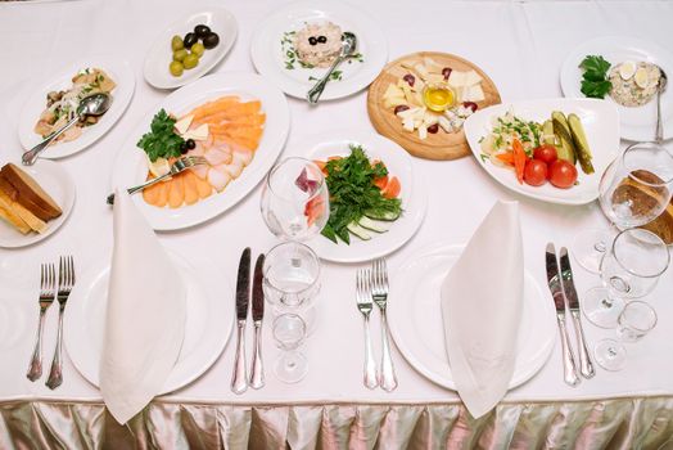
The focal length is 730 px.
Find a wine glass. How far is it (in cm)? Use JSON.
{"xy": [626, 274], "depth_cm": 109.6}
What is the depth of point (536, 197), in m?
1.17
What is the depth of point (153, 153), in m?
1.24
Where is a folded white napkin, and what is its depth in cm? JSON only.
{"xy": [140, 315], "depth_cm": 98.0}
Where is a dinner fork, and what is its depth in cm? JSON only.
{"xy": [62, 301], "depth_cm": 109.6}
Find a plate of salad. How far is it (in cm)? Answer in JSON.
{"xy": [366, 196], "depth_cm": 115.1}
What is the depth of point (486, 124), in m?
1.28
